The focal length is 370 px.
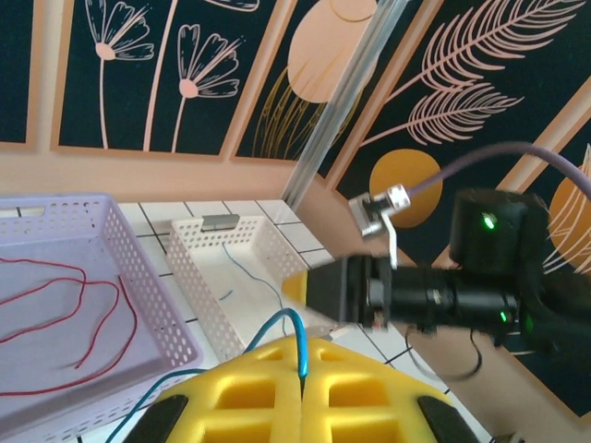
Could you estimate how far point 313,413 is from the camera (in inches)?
2.38

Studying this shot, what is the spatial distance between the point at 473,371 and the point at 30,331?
0.762 metres

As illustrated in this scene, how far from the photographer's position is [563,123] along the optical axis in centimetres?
60.3

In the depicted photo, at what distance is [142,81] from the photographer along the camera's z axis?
1.959 feet

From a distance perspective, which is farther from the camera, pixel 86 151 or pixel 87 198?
pixel 86 151

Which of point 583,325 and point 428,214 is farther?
point 428,214

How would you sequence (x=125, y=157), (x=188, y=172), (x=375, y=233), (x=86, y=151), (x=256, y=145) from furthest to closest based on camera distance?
1. (x=256, y=145)
2. (x=188, y=172)
3. (x=125, y=157)
4. (x=86, y=151)
5. (x=375, y=233)

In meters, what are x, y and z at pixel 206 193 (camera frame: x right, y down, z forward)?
(-0.203, -0.071, 0.851)

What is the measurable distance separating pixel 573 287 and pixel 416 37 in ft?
2.152

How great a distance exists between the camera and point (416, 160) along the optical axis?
0.790 meters

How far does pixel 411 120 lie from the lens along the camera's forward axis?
790mm

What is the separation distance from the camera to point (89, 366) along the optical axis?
44.6 cm

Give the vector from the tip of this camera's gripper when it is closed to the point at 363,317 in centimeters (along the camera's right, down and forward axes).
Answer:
(5.8, 4.6, 21.5)

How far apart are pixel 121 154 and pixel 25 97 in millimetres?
171

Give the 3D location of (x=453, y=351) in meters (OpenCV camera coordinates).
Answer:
(0.334, 0.266, 0.756)

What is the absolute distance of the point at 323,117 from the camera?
0.914 meters

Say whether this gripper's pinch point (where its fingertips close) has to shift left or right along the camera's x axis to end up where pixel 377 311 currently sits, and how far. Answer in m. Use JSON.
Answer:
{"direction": "right", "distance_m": 0.068}

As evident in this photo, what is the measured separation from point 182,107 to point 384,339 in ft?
1.955

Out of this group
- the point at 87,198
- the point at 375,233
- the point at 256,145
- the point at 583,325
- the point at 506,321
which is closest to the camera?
the point at 583,325

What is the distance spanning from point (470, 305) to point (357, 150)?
645 mm

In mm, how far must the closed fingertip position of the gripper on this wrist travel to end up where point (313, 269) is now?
227

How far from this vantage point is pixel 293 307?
686 mm

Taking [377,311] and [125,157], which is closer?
[377,311]

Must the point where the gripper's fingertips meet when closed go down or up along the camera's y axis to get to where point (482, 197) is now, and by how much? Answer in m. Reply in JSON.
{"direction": "up", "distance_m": 0.055}

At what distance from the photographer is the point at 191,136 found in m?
0.726

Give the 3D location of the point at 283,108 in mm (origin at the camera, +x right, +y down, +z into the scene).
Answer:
(-22, -259, 822)

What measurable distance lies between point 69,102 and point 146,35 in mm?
156
